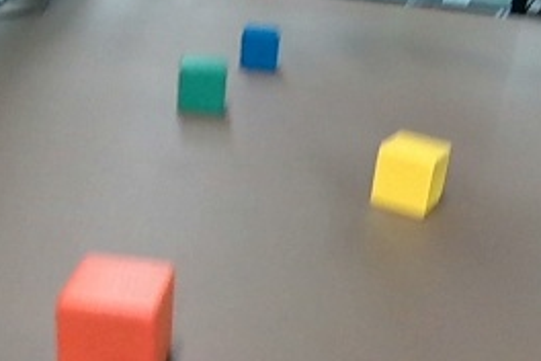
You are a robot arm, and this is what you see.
[request] If the robot pushed the blue cube located at (x=257, y=37) sideways toward the yellow cube located at (x=412, y=158), would it push to the left or right, as seen by the camera?
(1) right
(2) left
[reply] 1
[request] If the image were flipped horizontally, which would be further left, the yellow cube located at (x=412, y=158) or the blue cube located at (x=257, y=37)?
(1) the yellow cube
(2) the blue cube
[reply] 1
[request] Reading the picture as a north-up map, is the green cube located at (x=203, y=78) further north than the yellow cube located at (x=412, y=158)?
(1) no
(2) yes
[reply] 2
